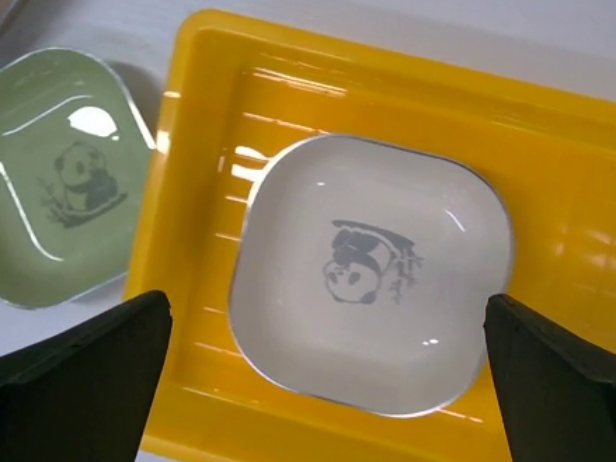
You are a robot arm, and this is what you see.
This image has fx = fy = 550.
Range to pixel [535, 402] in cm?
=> 10.7 cm
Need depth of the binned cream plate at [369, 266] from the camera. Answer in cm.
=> 31.5 cm
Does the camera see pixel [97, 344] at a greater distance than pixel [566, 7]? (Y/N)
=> N
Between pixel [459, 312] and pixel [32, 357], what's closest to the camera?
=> Pixel [32, 357]
